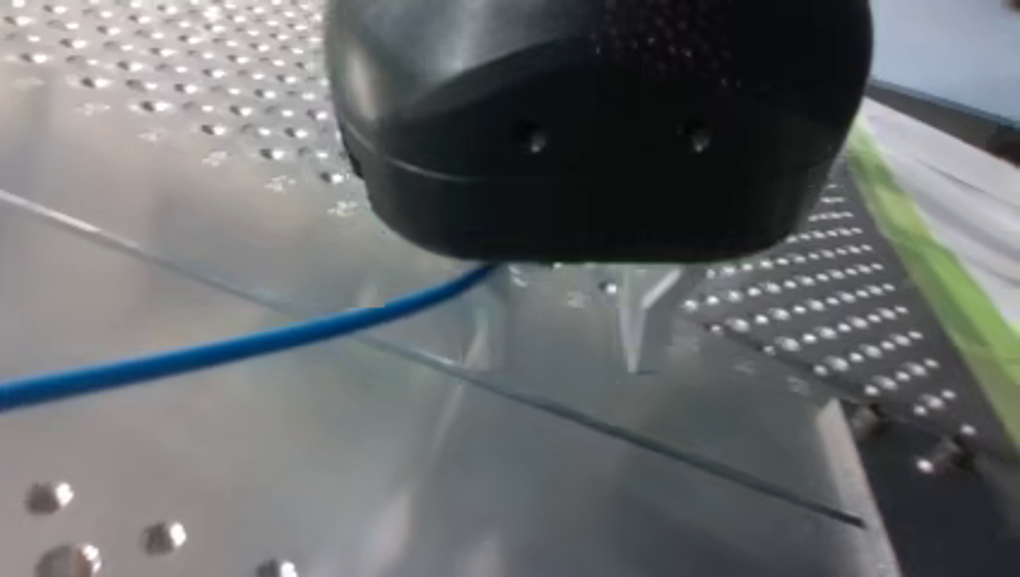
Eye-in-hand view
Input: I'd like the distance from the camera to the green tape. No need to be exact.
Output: 33 centimetres.
